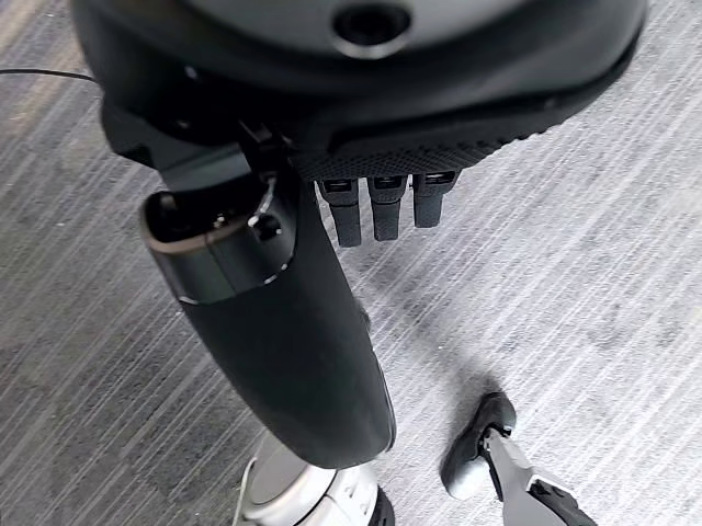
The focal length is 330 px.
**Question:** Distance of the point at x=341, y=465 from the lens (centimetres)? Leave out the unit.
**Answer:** 9.9

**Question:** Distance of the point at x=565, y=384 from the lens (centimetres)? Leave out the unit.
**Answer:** 58.5

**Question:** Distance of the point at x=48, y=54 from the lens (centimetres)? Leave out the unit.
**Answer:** 56.3

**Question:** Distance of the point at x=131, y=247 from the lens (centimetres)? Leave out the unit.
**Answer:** 57.2

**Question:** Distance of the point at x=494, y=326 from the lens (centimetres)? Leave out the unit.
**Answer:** 58.3

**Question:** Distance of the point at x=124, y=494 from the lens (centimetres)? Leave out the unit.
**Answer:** 58.2

